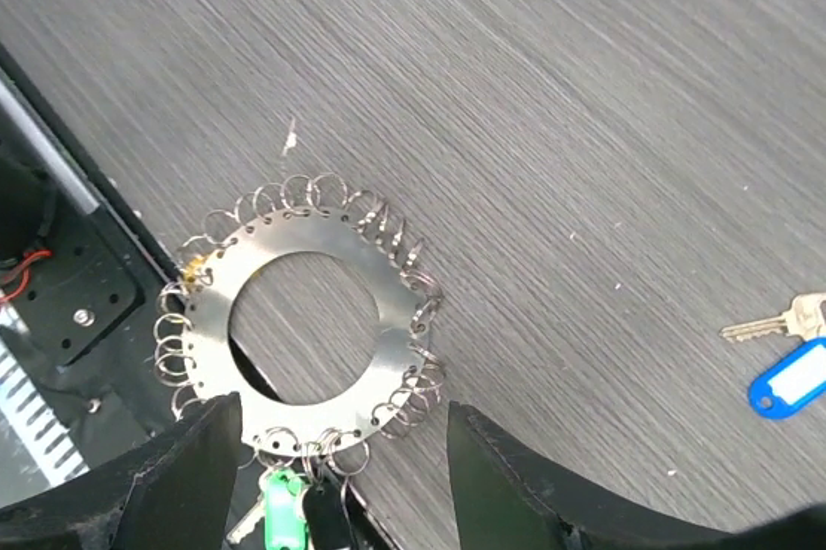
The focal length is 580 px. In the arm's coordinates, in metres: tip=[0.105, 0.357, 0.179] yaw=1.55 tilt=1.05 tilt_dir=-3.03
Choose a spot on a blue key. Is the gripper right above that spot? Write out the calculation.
Blue key: at (794, 381)
Going straight down, the gripper lands at: (418, 431)
Gap right in the image ≈ 0.177 m
Gap up in the image ≈ 0.023 m
Image right, in the arm's axes = (cos(yaw), sin(yaw)) = (cos(1.55), sin(1.55)) = (0.021, 1.000)
Image up, in the arm's axes = (-sin(yaw), cos(yaw)) = (-1.000, 0.021)
Move = gap right × image right + gap up × image up = 0.177 × (0.021, 1.000) + 0.023 × (-1.000, 0.021) = (-0.019, 0.177) m
Target = tip + move = (0.105, 0.357) + (-0.019, 0.177) = (0.086, 0.534) m
Distance to move = √((-0.019)² + 0.177²) = 0.178 m
Lined up (within 0.02 m)? 0.178 ≥ 0.02, so no
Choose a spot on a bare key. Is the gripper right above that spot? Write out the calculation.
Bare key: at (801, 311)
Going straight down, the gripper lands at: (418, 431)
Gap right in the image ≈ 0.184 m
Gap up in the image ≈ 0.057 m
Image right, in the arm's axes = (cos(yaw), sin(yaw)) = (cos(1.55), sin(1.55)) = (0.021, 1.000)
Image up, in the arm's axes = (-sin(yaw), cos(yaw)) = (-1.000, 0.021)
Move = gap right × image right + gap up × image up = 0.184 × (0.021, 1.000) + 0.057 × (-1.000, 0.021) = (-0.053, 0.185) m
Target = tip + move = (0.105, 0.357) + (-0.053, 0.185) = (0.052, 0.542) m
Distance to move = √((-0.053)² + 0.185²) = 0.192 m
Lined up (within 0.02 m)? 0.192 ≥ 0.02, so no
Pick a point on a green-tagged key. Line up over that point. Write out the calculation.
Green-tagged key: at (285, 526)
Going straight down, the gripper lands at: (418, 431)
Gap right in the image ≈ -0.071 m
Gap up in the image ≈ -0.050 m
Image right, in the arm's axes = (cos(yaw), sin(yaw)) = (cos(1.55), sin(1.55)) = (0.021, 1.000)
Image up, in the arm's axes = (-sin(yaw), cos(yaw)) = (-1.000, 0.021)
Move = gap right × image right + gap up × image up = -0.071 × (0.021, 1.000) + (-0.050) × (-1.000, 0.021) = (0.049, -0.072) m
Target = tip + move = (0.105, 0.357) + (0.049, -0.072) = (0.154, 0.285) m
Distance to move = √(0.049² + (-0.072)²) = 0.087 m
Lined up before moving (within 0.02 m)? 0.087 ≥ 0.02, so no
